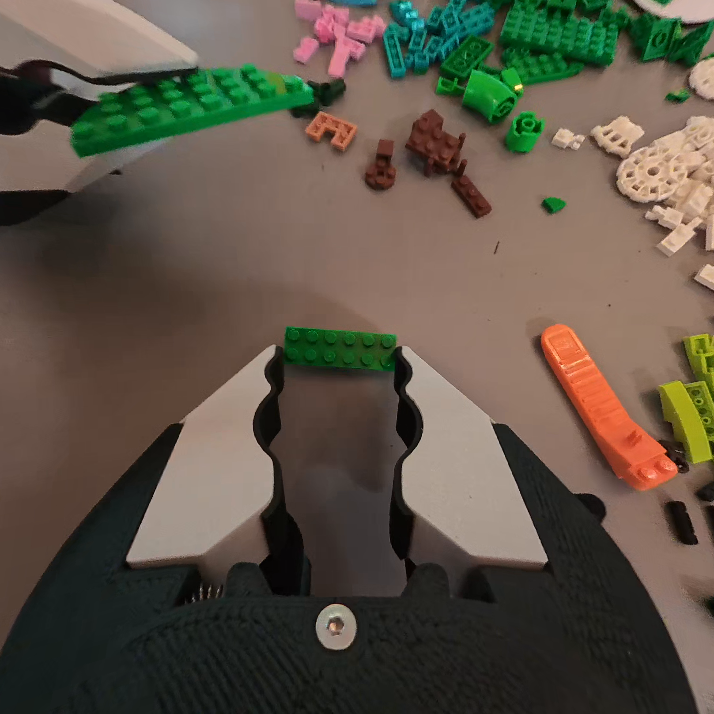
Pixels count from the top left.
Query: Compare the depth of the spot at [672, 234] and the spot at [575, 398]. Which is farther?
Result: the spot at [672, 234]
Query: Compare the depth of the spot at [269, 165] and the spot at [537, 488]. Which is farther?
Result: the spot at [269, 165]
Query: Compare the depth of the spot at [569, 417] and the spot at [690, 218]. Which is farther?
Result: the spot at [690, 218]
